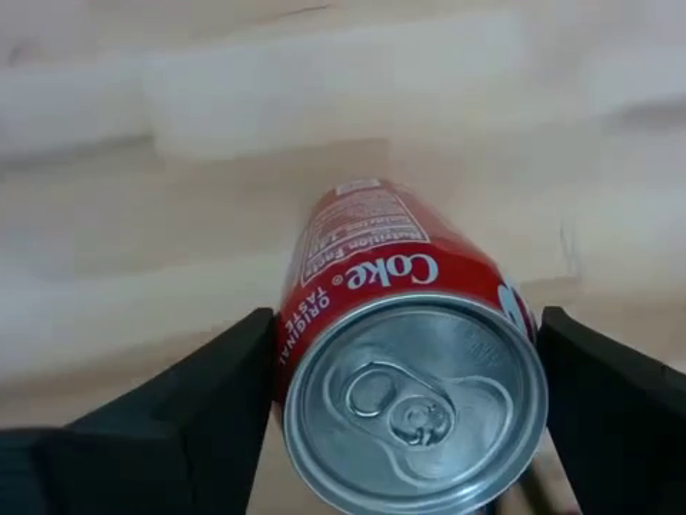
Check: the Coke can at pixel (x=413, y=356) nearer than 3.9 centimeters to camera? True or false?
false
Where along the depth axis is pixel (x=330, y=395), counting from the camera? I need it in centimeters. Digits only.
9.3
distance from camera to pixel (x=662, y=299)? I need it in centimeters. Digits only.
21.5
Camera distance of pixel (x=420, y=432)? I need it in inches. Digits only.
3.8
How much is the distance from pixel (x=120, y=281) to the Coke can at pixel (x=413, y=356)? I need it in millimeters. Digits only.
167
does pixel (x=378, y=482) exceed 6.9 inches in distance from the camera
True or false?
false
